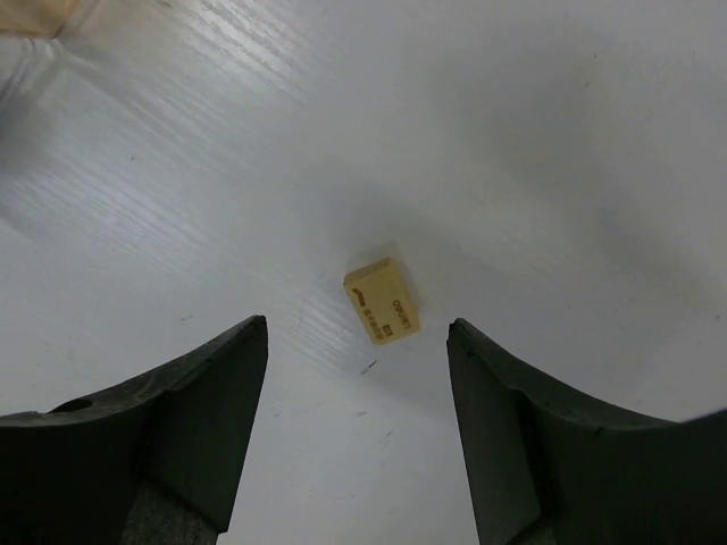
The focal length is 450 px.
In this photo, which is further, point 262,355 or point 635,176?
point 635,176

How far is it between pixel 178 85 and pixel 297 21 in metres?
0.050

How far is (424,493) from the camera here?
0.248m

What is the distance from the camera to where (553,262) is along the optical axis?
19.0 centimetres

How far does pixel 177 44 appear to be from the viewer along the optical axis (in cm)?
15.7

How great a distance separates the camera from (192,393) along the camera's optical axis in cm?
9.0

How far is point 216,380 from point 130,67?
126 millimetres

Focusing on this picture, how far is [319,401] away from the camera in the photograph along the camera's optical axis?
22.1cm

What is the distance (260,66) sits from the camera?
160 millimetres

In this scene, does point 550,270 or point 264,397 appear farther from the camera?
point 264,397

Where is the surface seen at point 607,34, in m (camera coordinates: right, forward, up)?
(0.082, 0.155, 0.082)

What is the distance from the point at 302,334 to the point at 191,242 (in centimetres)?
6.3

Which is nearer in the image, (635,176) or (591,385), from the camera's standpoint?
(635,176)

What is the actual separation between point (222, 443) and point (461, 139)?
0.131 m

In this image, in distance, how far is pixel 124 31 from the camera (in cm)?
15.5

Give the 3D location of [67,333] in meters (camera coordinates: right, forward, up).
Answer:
(-0.143, 0.206, -0.030)

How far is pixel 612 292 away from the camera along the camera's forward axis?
0.196 m

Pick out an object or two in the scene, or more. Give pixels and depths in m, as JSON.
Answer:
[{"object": "small beige block", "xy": [383, 300], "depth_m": 0.186}]
